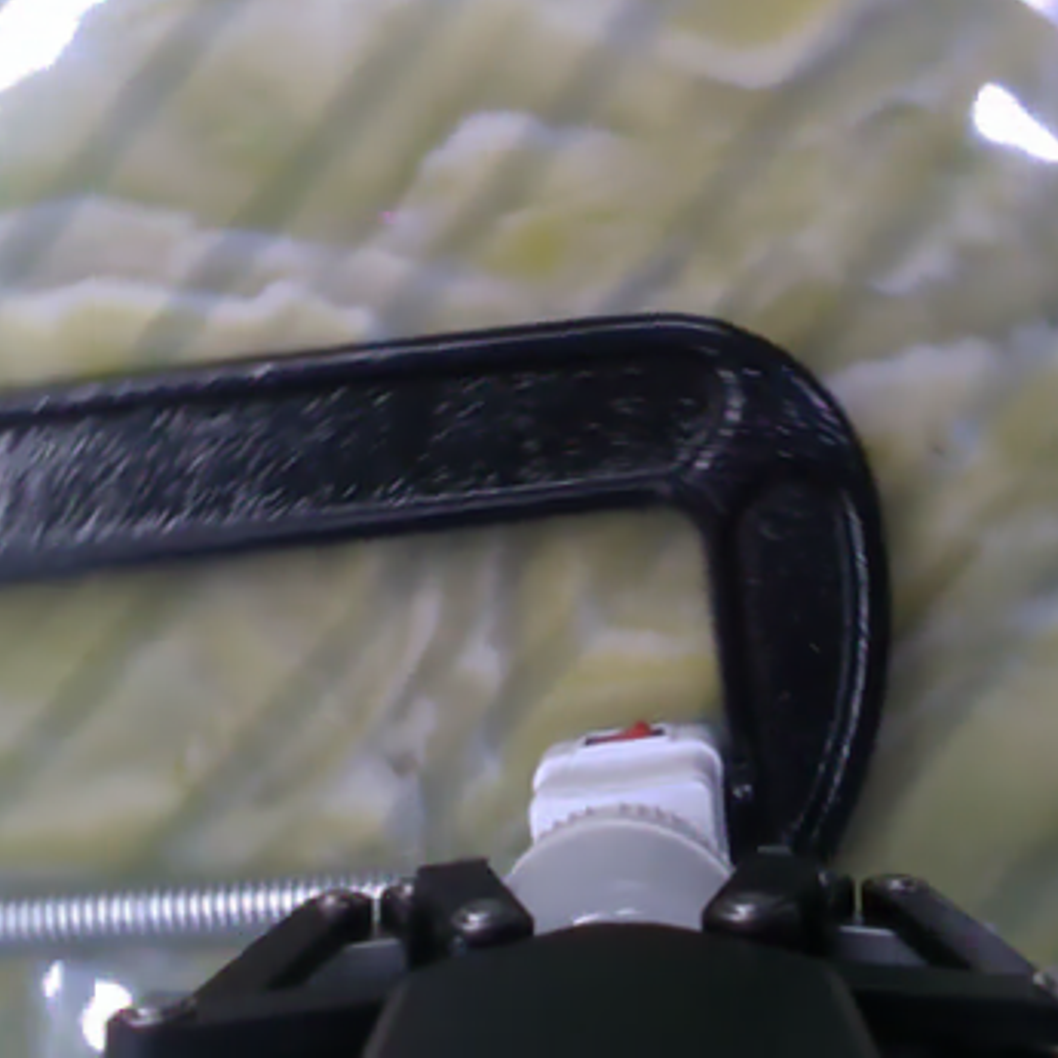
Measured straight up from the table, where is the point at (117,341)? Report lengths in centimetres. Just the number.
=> 0.0
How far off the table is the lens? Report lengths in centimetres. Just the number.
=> 32.4
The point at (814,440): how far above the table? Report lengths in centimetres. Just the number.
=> 1.5
